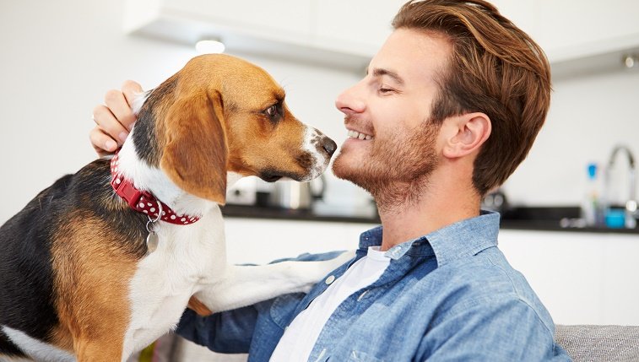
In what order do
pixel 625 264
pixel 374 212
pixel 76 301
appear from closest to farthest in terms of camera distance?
pixel 76 301
pixel 625 264
pixel 374 212

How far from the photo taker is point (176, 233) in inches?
61.4

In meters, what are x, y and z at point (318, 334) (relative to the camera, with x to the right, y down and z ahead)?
(0.00, 0.35, 1.50)

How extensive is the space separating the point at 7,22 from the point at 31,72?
297 mm

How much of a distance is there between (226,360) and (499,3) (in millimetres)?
3223

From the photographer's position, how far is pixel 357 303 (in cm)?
149

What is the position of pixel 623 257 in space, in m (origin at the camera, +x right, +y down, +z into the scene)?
(1.60, 0.40, 3.47)

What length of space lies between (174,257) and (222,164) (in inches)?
10.4

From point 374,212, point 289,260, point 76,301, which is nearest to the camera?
point 76,301

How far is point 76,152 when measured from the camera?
383 centimetres

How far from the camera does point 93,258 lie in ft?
4.88

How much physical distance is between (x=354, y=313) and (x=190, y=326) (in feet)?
2.12

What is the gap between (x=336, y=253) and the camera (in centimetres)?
202

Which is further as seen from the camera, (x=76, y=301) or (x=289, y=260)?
(x=289, y=260)

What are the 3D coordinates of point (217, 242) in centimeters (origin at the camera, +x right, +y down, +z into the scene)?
(-26, 16, 167)

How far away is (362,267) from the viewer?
165 cm

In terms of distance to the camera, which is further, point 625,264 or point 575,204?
point 575,204

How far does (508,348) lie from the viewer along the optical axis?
1.14 m

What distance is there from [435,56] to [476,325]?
79 centimetres

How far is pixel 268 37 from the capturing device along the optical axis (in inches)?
158

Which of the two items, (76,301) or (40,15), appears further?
(40,15)

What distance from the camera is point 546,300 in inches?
144

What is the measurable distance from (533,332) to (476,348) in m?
0.12
